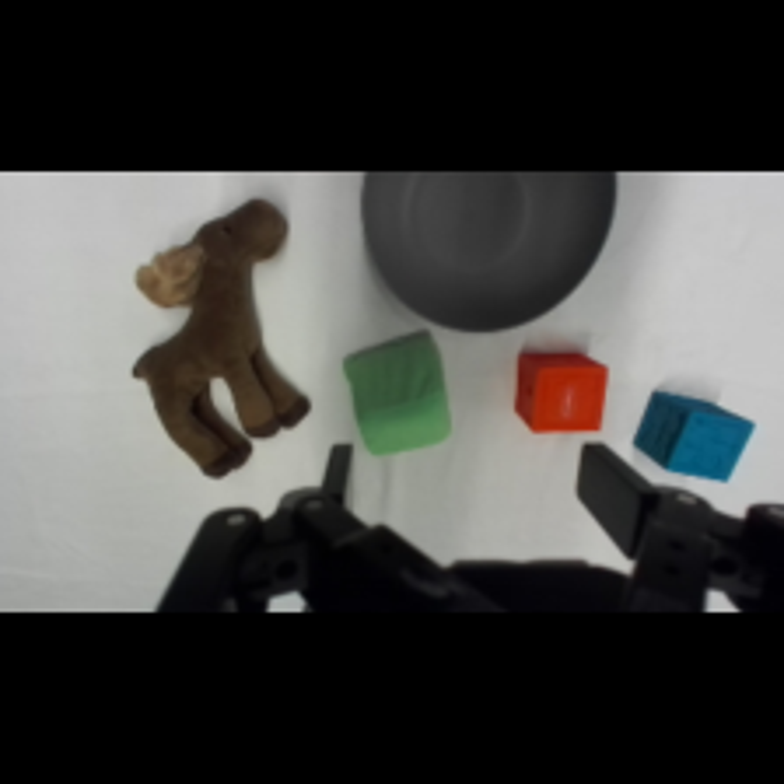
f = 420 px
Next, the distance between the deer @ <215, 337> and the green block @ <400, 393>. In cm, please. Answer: approx. 15.2 centimetres
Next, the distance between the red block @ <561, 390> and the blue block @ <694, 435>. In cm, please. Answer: approx. 11.9 centimetres
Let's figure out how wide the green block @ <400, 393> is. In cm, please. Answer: approx. 7.3 centimetres
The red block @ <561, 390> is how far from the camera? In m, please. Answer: approx. 0.336 metres
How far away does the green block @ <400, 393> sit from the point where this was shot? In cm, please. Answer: approx. 35.0 centimetres
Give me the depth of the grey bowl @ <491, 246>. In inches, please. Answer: approx. 13.6 inches
